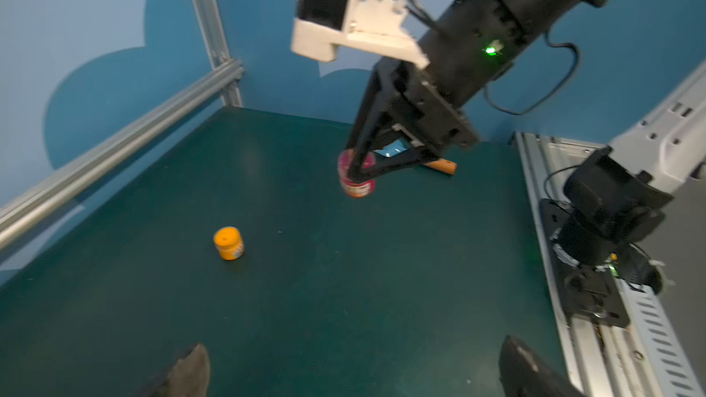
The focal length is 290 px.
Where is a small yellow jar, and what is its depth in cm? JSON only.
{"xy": [227, 237], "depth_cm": 40.2}
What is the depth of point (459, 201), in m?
0.499
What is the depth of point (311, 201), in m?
0.497
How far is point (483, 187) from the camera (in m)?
0.526
